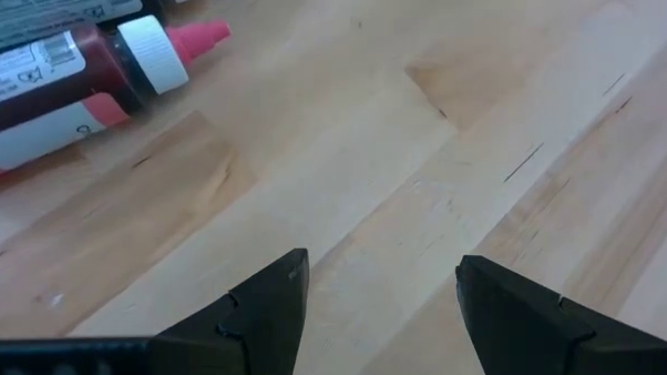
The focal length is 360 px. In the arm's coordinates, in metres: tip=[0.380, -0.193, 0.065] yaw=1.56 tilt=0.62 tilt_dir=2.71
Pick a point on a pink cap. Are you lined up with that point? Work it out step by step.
Pink cap: pixel (195, 38)
Going straight down, the gripper lands at: (343, 270)
Error right in the image ≈ -0.067 m
Error up in the image ≈ 0.093 m
Image right, in the arm's axes = (cos(yaw), sin(yaw)) = (cos(1.56), sin(1.56)) = (0.011, 1.000)
Image up, in the arm's axes = (-sin(yaw), cos(yaw)) = (-1.000, 0.011)
Move = error right × image right + error up × image up = -0.067 × (0.011, 1.000) + 0.093 × (-1.000, 0.011) = (-0.094, -0.066) m
Target = tip + move = (0.380, -0.193) + (-0.094, -0.066) = (0.286, -0.259) m
Length of the move = √((-0.094)² + (-0.066)²) = 0.115 m
Lined up (within 0.02 m)? 0.115 ≥ 0.02, so no
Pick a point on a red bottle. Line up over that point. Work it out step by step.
Red bottle: pixel (81, 78)
Going straight down, the gripper lands at: (343, 270)
Error right in the image ≈ -0.101 m
Error up in the image ≈ 0.065 m
Image right, in the arm's axes = (cos(yaw), sin(yaw)) = (cos(1.56), sin(1.56)) = (0.011, 1.000)
Image up, in the arm's axes = (-sin(yaw), cos(yaw)) = (-1.000, 0.011)
Move = error right × image right + error up × image up = -0.101 × (0.011, 1.000) + 0.065 × (-1.000, 0.011) = (-0.066, -0.100) m
Target = tip + move = (0.380, -0.193) + (-0.066, -0.100) = (0.314, -0.293) m
Length of the move = √((-0.066)² + (-0.100)²) = 0.120 m
Lined up before moving (within 0.02 m)? 0.120 ≥ 0.02, so no
